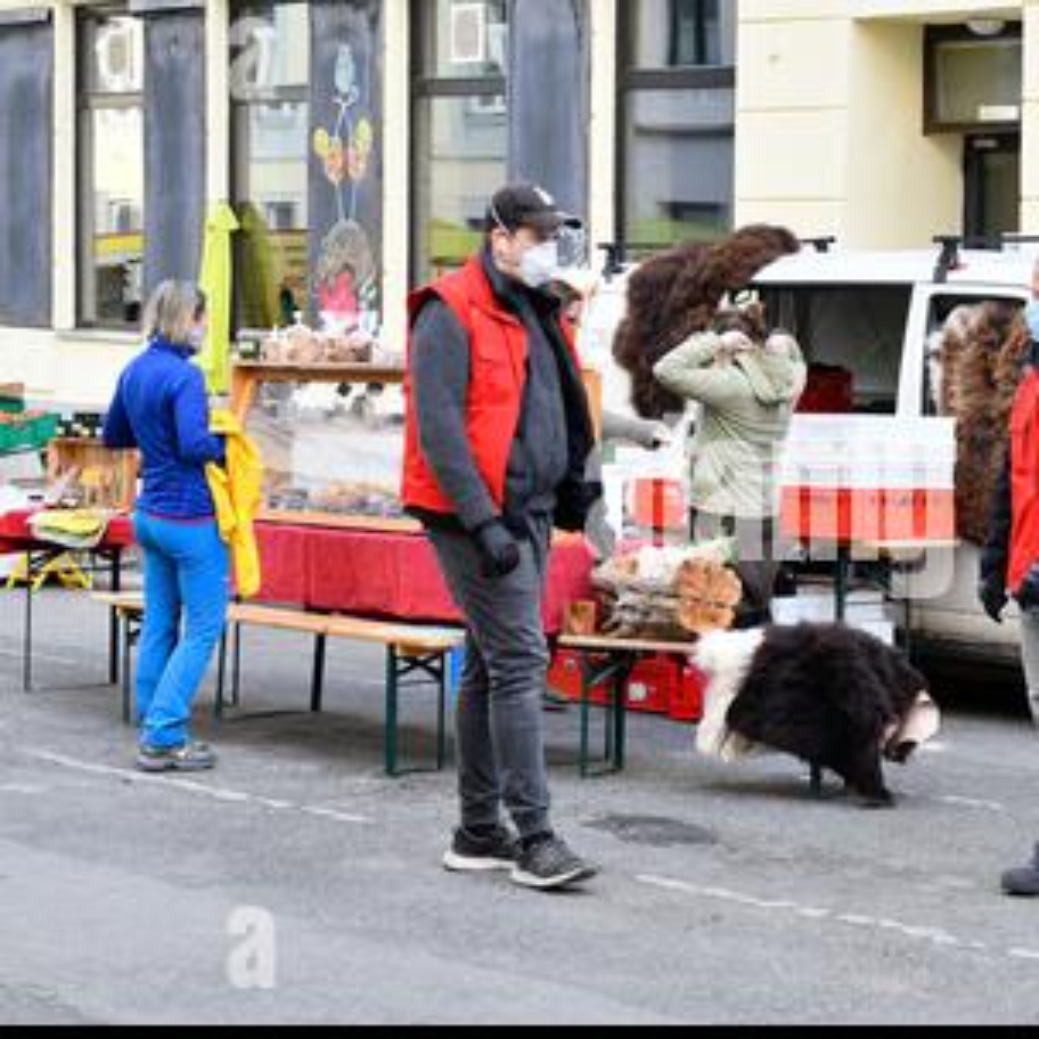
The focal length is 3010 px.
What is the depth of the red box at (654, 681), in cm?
1251.6
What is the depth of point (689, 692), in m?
12.355
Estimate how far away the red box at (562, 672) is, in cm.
1253.1
